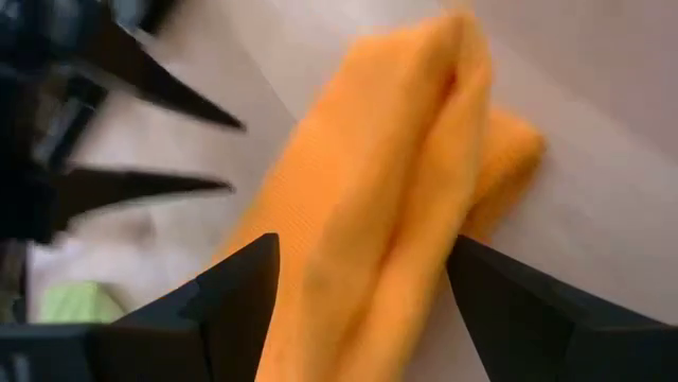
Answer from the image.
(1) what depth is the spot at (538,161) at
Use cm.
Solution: 12.2 cm.
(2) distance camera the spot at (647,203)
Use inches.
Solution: 4.0 in.
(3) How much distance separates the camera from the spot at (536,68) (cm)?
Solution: 13.0 cm.
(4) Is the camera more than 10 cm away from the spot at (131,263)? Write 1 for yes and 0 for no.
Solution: 1
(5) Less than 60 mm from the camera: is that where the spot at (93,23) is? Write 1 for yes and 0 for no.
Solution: 0
